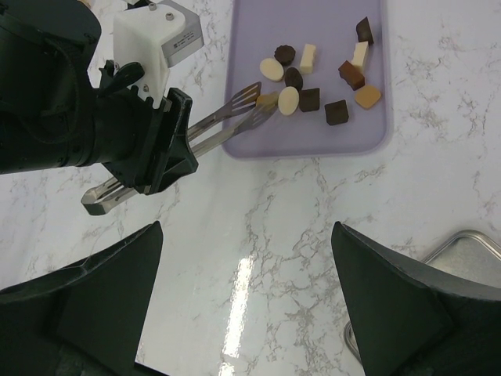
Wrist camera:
Only counting the approach direction, the lilac tray at x=264, y=23 is forward of the fingertip plane by 421 mm.
Centering the tool tip on the lilac tray at x=264, y=23 calls for a sideways translation of 29 mm right.
